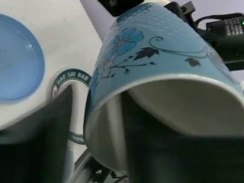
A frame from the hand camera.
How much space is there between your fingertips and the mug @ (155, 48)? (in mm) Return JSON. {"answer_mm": 53}
